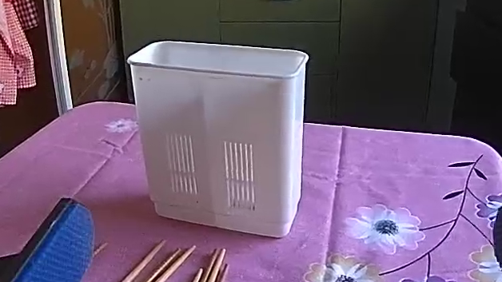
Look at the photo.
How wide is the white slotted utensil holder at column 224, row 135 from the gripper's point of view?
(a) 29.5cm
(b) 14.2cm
b
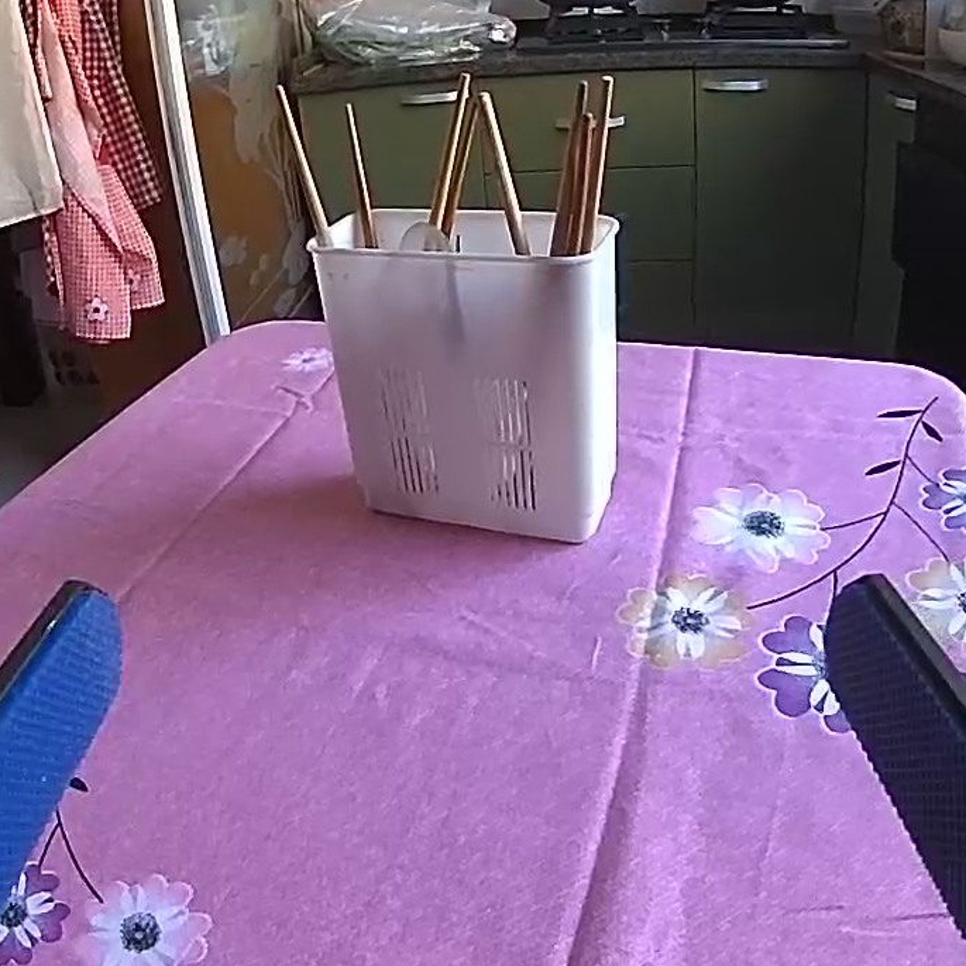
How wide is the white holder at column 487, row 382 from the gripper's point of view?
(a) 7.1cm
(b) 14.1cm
b
